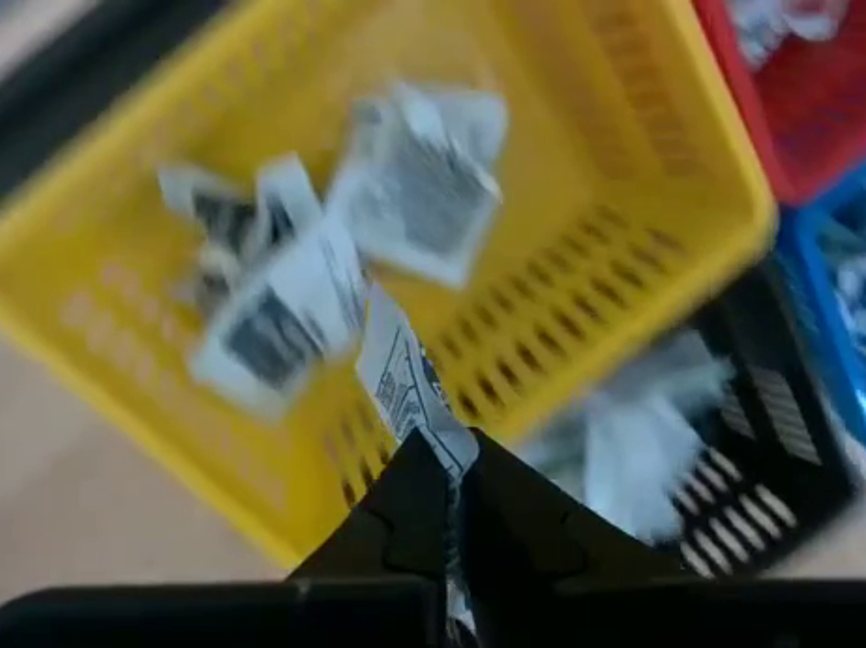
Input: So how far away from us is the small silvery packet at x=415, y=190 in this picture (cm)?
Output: 16 cm.
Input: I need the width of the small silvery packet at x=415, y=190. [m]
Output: 0.04 m.
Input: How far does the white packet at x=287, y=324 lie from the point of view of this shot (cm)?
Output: 17 cm.
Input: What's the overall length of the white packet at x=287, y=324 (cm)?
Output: 5 cm.
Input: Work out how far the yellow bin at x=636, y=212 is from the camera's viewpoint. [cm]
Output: 18 cm.
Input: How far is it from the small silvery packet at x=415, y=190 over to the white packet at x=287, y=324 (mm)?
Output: 50 mm.
